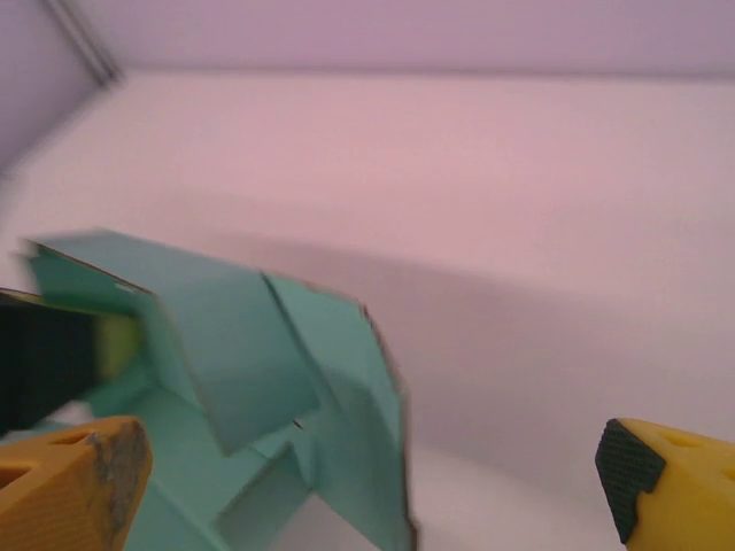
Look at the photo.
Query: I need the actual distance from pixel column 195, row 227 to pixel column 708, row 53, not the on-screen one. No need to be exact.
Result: 508mm
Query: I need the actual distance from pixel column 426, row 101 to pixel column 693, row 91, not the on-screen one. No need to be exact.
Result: 252mm
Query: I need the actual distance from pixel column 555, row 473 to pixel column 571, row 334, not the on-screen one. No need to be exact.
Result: 90mm
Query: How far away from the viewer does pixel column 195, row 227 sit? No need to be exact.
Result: 433mm
